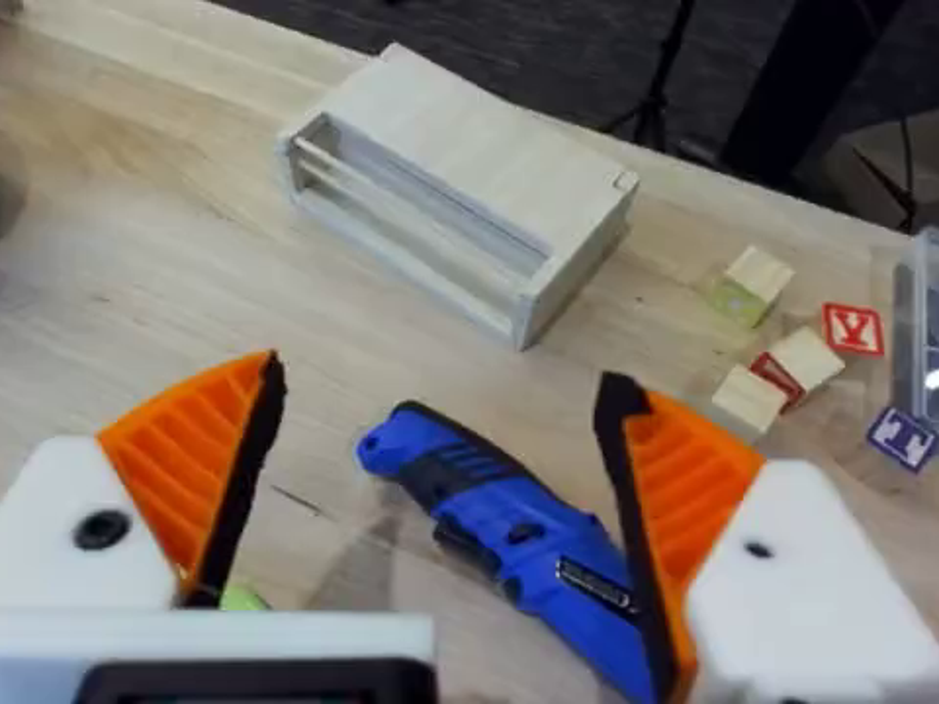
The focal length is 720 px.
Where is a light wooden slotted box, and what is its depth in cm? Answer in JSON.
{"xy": [454, 186], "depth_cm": 40.0}
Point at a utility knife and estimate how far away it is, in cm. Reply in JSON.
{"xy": [503, 528], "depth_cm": 32.0}
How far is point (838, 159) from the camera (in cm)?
155.7
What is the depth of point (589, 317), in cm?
42.2
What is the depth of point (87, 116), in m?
0.499
